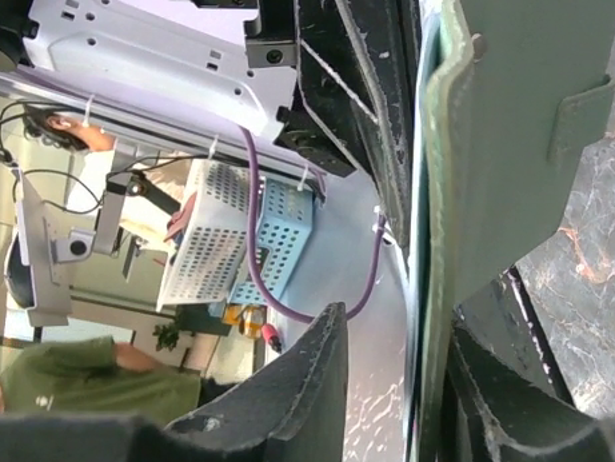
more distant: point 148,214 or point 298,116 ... point 148,214
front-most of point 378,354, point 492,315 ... point 492,315
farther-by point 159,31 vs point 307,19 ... 27.6 centimetres
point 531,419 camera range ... 7.1 centimetres
